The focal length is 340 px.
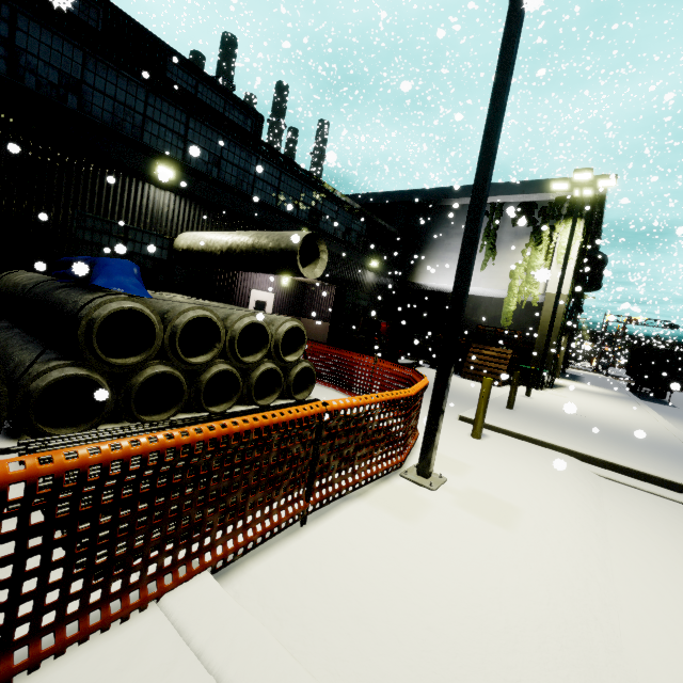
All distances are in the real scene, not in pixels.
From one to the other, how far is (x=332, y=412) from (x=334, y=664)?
1797 mm

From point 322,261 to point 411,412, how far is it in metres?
4.67

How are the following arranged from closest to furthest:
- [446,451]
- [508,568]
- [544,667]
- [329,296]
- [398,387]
[544,667] → [508,568] → [446,451] → [398,387] → [329,296]

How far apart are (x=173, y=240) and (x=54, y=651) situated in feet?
35.5

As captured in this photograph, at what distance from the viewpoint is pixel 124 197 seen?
9328 millimetres

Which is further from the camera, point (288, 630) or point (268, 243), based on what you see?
point (268, 243)

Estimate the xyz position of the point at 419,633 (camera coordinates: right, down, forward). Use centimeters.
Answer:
(55, 206, 241)

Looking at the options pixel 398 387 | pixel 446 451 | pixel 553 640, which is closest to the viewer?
pixel 553 640

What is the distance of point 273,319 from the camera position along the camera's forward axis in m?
7.28

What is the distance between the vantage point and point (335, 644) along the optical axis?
221 centimetres

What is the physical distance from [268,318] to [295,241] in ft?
7.52

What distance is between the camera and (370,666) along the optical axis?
211 cm

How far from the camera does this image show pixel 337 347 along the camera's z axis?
31.3ft

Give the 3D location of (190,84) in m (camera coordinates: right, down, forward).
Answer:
(-5.79, -9.85, 13.10)

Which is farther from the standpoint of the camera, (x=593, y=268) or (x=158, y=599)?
(x=593, y=268)

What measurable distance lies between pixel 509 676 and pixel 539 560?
61.5 inches

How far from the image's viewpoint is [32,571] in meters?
1.63

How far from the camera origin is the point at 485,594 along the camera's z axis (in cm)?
287

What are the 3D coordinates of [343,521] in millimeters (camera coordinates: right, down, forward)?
(17, 1874, 3559)

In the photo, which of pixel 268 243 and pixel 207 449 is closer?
pixel 207 449

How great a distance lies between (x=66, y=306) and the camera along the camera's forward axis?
4770 millimetres

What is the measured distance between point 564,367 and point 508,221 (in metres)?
21.5

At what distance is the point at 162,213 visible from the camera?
10188 millimetres
